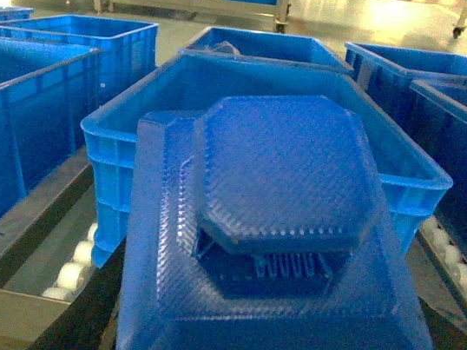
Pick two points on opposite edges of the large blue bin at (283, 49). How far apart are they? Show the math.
Physical span ≈ 34.4 cm
Edge pixels: (194, 37), (339, 57)
Span in pixels = sqrt((339 - 194)^2 + (57 - 37)^2) = 146 px
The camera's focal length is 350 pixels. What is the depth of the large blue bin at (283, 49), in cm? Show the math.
Distance = focal length * physical span / span in pixels = 350 * 34.4 / 146 = 82.5 cm
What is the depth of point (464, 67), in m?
0.98
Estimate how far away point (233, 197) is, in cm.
6.2
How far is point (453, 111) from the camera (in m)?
0.51
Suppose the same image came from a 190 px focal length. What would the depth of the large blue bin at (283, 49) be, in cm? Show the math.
Distance = focal length * physical span / span in pixels = 190 * 34.4 / 146 = 44.8 cm
